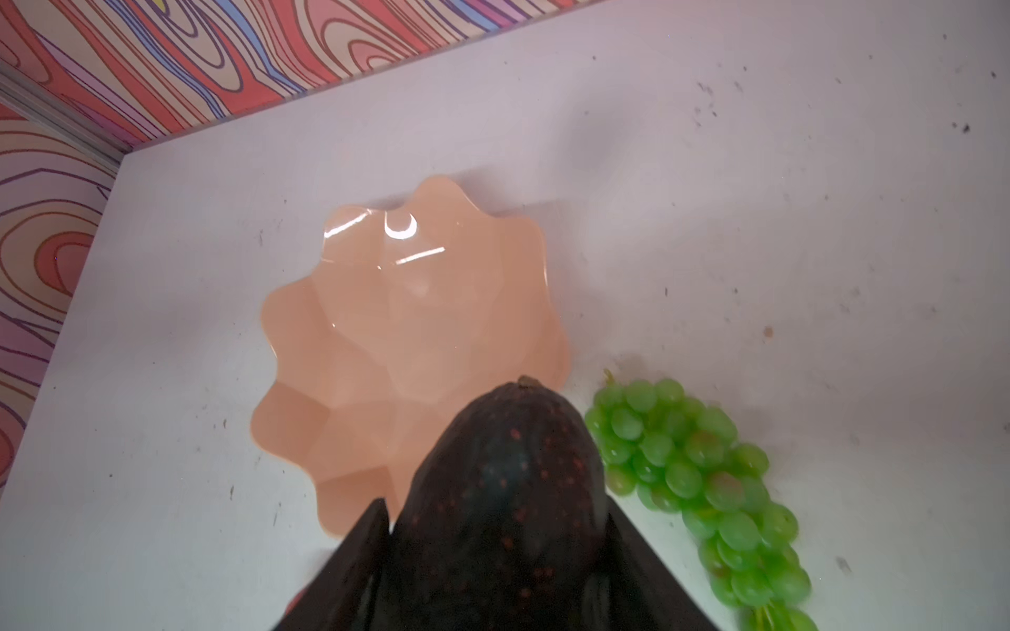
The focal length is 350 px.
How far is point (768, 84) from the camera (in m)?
0.32
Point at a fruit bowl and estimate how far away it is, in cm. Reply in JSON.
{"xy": [418, 318], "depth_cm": 33.0}
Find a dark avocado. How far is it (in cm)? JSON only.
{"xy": [496, 546], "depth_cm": 6.6}
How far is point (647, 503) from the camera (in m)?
0.23
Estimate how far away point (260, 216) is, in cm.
44.2
